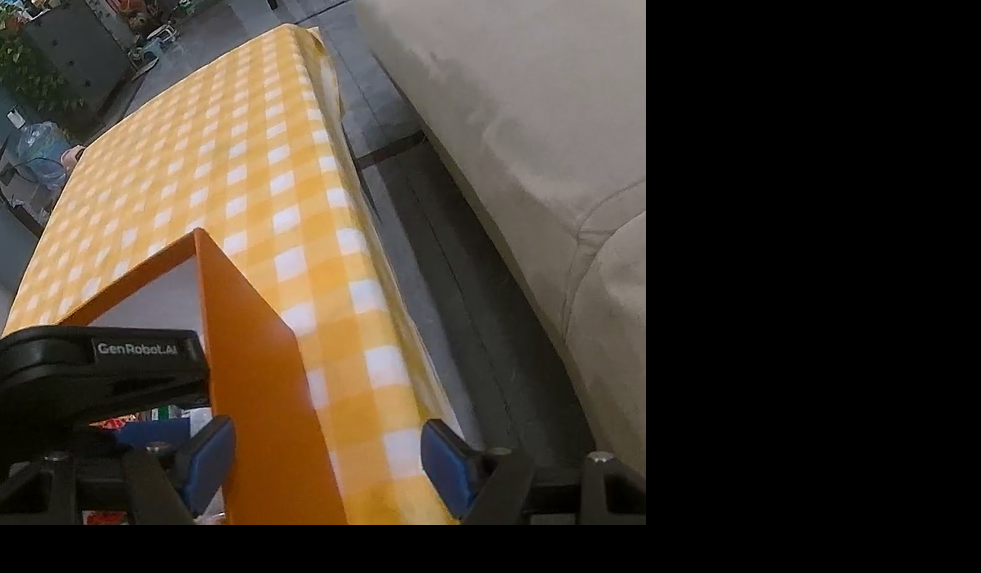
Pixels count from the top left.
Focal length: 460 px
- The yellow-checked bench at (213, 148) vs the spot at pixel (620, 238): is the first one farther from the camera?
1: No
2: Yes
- 2: Yes
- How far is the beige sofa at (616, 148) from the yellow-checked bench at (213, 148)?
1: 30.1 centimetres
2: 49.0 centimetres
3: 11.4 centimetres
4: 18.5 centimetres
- 2: 49.0 centimetres
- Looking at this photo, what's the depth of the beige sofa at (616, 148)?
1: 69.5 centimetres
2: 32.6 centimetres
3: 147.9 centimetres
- 2: 32.6 centimetres
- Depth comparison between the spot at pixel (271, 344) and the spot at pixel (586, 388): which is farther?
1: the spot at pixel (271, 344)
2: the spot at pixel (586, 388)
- 2: the spot at pixel (586, 388)
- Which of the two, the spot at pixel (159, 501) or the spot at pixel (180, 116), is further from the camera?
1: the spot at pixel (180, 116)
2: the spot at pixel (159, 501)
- 1: the spot at pixel (180, 116)
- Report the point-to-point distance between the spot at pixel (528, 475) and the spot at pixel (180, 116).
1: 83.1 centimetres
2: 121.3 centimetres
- 1: 83.1 centimetres
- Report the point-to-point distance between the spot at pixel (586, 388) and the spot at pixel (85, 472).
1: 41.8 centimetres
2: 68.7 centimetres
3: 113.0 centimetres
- 1: 41.8 centimetres
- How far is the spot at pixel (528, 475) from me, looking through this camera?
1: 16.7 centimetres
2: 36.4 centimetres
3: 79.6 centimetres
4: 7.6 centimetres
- 4: 7.6 centimetres
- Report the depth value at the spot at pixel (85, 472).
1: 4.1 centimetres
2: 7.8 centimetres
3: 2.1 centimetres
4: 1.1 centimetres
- 2: 7.8 centimetres
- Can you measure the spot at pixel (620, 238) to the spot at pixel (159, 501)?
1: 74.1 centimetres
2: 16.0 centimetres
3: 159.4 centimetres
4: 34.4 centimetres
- 4: 34.4 centimetres
